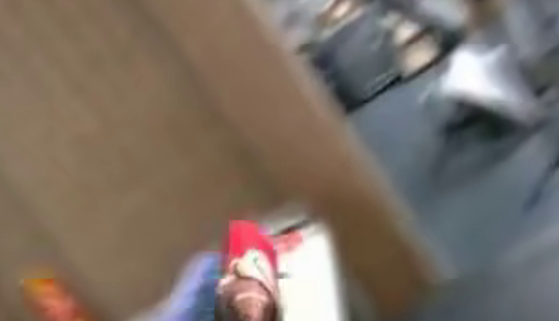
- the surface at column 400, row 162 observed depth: 3.94 metres
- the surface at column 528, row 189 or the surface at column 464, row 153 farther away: the surface at column 464, row 153
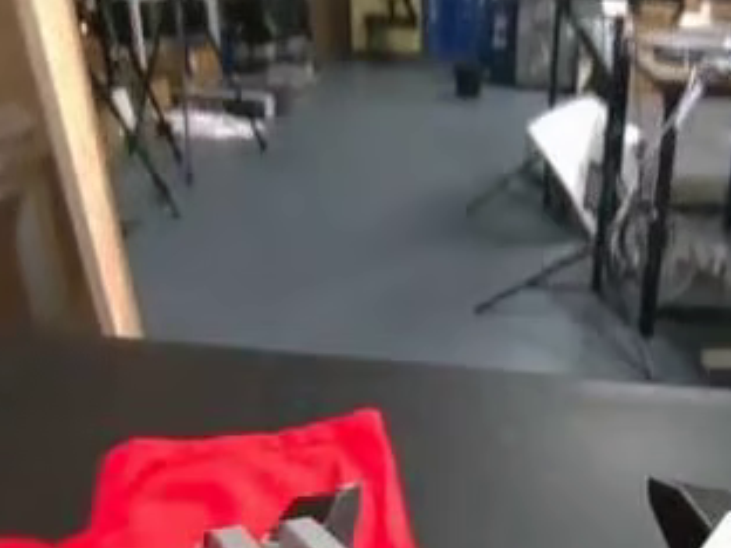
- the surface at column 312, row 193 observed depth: 3.60 metres
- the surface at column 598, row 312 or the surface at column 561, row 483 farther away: the surface at column 598, row 312
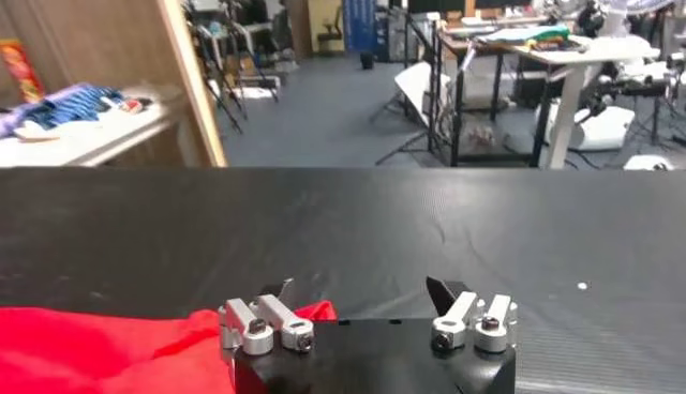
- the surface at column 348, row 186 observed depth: 0.51 metres
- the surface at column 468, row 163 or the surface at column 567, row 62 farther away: the surface at column 468, row 163
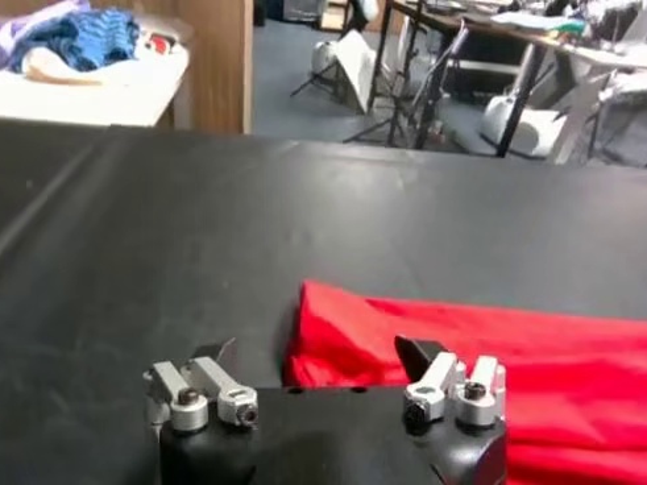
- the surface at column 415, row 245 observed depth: 0.42 metres
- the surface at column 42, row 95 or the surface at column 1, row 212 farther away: the surface at column 42, row 95
